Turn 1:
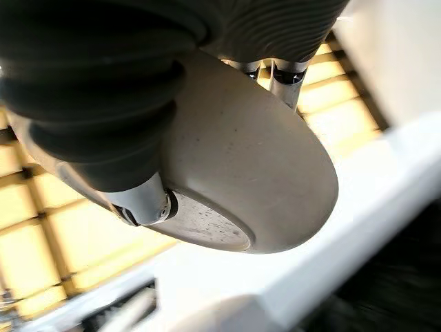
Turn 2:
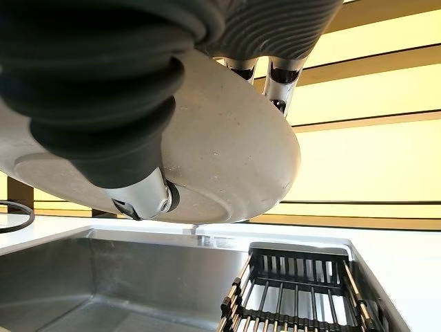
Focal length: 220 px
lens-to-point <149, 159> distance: 75 mm.
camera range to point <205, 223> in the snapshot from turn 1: 131 mm.
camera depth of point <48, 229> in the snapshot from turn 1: 672 mm.
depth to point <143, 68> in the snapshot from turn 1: 52 mm.
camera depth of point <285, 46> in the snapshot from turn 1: 94 mm.
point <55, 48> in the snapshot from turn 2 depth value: 45 mm.
